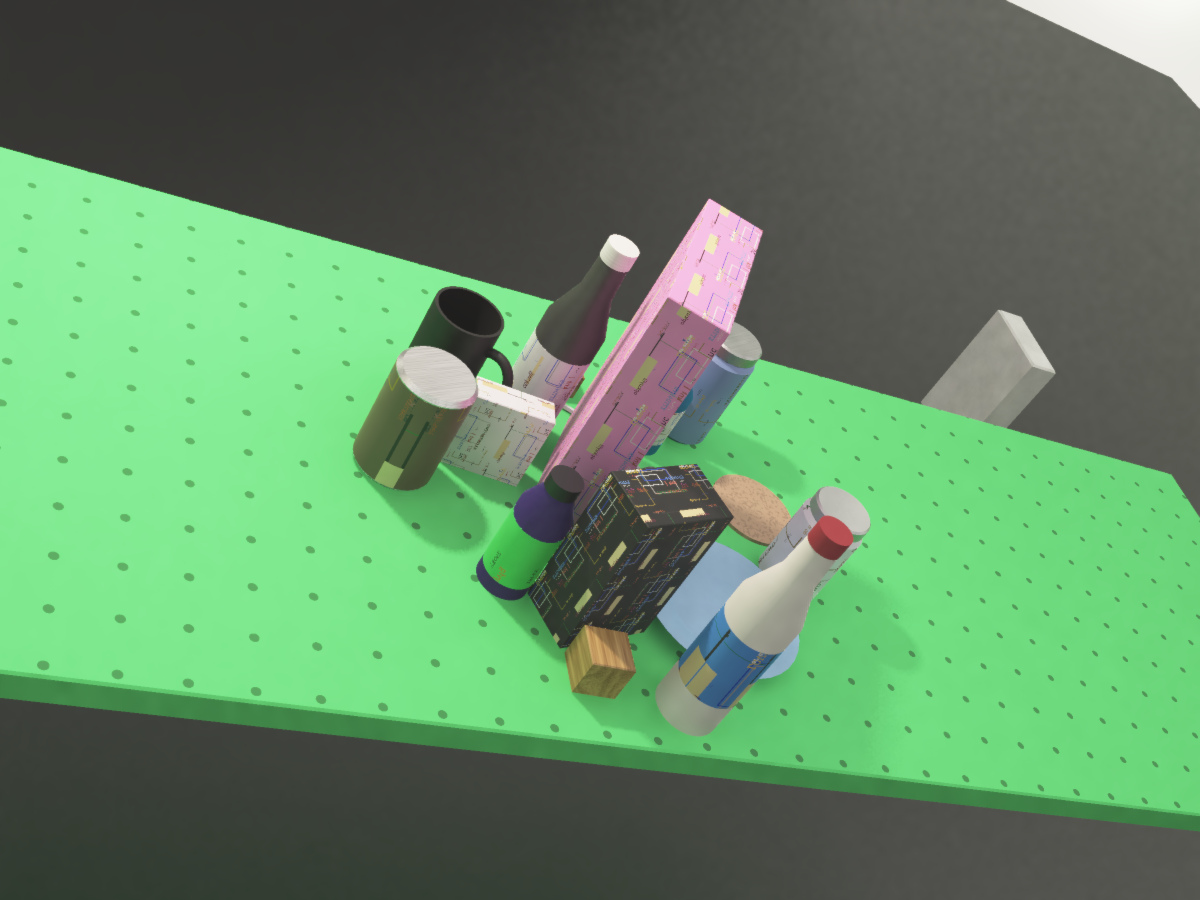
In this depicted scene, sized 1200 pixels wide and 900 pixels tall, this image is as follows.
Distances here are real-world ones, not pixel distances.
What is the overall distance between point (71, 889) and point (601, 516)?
30.15 inches

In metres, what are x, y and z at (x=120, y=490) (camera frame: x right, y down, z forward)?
(-0.364, 0.031, 1.064)

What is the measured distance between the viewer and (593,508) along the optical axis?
44.26 inches

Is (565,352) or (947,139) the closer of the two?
(565,352)

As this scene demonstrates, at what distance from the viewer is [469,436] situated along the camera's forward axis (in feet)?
4.082

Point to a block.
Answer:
[599, 662]

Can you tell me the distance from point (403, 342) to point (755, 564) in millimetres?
407

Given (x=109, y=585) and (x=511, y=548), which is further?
(x=511, y=548)

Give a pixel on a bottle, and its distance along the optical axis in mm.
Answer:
(573, 328), 1240 mm

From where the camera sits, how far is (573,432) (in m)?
1.234

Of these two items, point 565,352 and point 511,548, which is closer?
point 511,548

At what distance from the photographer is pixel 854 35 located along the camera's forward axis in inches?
190.37

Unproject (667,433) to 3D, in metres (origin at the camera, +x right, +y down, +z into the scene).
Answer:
(0.068, -0.017, 1.409)

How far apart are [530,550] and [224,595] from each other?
0.804 ft

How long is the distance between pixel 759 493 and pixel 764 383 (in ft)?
0.702

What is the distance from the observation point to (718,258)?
3.822ft

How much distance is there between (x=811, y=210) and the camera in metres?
3.604

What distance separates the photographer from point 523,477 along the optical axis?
4.276 ft

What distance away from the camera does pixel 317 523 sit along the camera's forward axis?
1.137 meters
